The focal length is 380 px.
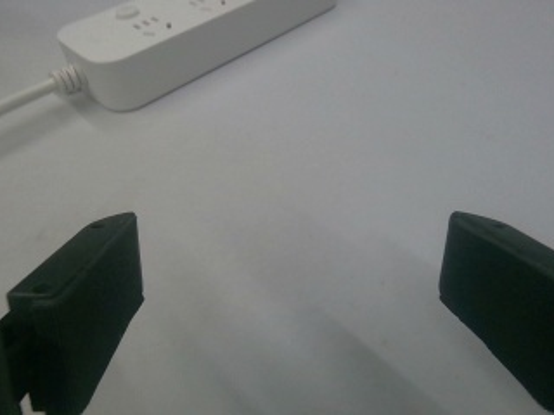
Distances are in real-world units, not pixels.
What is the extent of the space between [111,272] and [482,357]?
0.116 metres

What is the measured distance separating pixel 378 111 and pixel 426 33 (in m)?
0.101

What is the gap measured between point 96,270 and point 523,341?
0.082m

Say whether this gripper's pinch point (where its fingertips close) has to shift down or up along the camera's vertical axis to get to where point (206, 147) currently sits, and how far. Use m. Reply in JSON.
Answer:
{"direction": "up", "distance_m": 0.037}

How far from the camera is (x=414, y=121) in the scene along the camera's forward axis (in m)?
0.205

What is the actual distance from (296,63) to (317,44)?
2.9 cm

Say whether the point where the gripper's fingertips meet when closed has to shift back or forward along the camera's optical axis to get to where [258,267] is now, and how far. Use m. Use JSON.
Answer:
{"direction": "forward", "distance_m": 0.034}

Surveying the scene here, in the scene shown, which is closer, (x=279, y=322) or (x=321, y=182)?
(x=279, y=322)

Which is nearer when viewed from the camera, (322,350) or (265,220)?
(322,350)

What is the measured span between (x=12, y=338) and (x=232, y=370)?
0.249ft

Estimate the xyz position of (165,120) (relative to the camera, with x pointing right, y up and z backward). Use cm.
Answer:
(-6.4, 5.0, -20.9)

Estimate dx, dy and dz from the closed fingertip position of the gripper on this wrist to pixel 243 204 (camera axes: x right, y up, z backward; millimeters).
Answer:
(-15, 8, -54)

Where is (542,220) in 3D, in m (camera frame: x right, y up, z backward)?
(0.108, -0.005, -0.160)

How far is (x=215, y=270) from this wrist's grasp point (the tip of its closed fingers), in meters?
0.044

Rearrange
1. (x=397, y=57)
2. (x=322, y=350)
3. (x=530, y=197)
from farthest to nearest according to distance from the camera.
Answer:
(x=397, y=57)
(x=530, y=197)
(x=322, y=350)

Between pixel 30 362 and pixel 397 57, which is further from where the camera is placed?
pixel 397 57

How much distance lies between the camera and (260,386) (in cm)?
11.8

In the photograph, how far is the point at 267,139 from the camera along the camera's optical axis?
0.197m

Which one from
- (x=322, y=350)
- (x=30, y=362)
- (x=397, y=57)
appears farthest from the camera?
(x=397, y=57)

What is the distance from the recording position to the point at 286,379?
119mm

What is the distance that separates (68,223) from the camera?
161mm

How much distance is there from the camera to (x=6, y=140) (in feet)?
0.654

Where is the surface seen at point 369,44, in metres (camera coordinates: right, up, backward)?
(0.062, 0.111, -0.260)

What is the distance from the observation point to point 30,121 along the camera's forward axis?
0.211 metres

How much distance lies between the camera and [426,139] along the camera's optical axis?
195 mm

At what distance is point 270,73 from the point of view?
0.783ft

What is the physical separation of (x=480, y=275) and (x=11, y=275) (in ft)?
0.532
